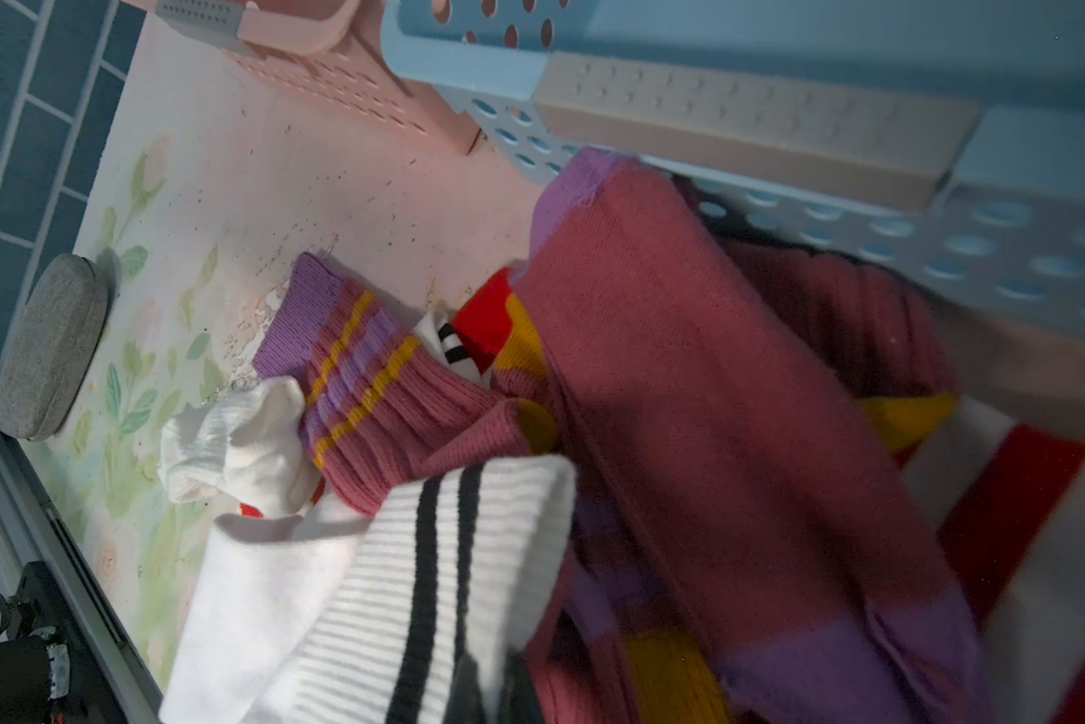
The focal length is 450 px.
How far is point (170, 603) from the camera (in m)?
0.30
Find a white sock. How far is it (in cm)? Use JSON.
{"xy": [443, 569], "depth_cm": 11.2}
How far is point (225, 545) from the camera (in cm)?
17.4
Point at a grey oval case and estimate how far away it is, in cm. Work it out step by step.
Location: (47, 346)
Endpoints: (14, 437), (88, 259)
Span in the image = sqrt((88 - 14)^2 + (437 - 259)^2) = 193 px
True span ≈ 16.5 cm
Distance = focal length * true span / span in the image = 450 * 16.5 / 193 = 38.5 cm
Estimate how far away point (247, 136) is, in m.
0.32
